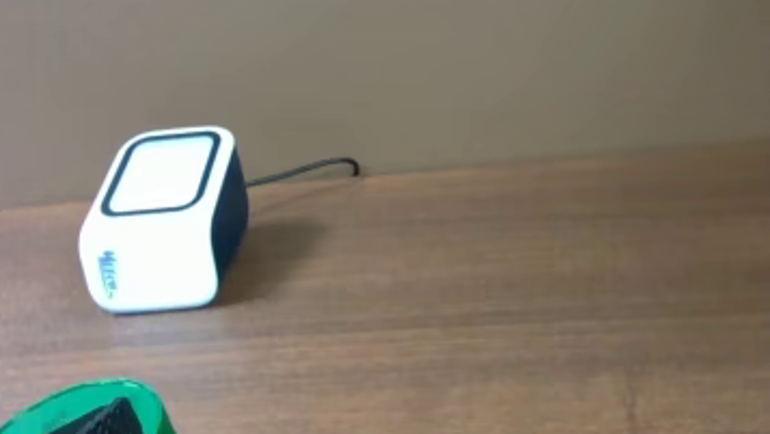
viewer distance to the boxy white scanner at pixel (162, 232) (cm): 45
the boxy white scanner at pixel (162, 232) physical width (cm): 11
